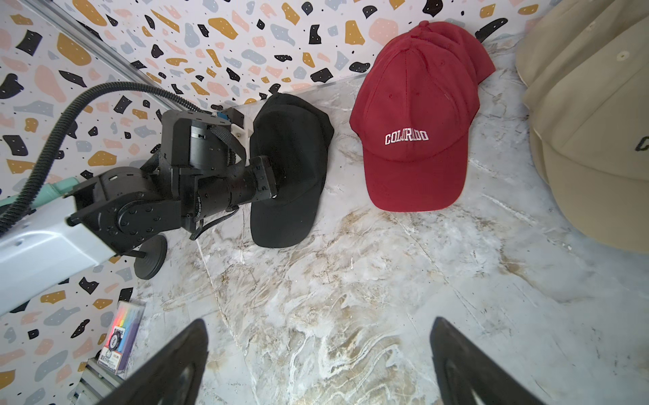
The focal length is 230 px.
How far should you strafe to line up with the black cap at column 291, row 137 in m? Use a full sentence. Compared with the fingertips, the black cap at column 291, row 137 sits off to the side by 0.060 m left.
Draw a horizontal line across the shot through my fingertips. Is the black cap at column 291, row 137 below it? No.
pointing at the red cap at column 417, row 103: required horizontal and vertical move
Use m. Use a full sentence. The sideways and vertical offset from the gripper's axis to the red cap at column 417, row 103 is 0.144 m right and 0.059 m up.
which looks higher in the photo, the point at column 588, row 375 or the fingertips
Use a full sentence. The fingertips are higher in the photo.
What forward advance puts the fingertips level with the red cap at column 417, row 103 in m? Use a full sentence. Ignoring sideways offset, the red cap at column 417, row 103 is ahead of the fingertips along the gripper's pointing direction by 0.303 m.
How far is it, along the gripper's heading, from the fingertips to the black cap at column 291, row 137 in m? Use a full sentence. Depth-wise, along the approach, the black cap at column 291, row 137 lies in front of the fingers by 0.399 m.
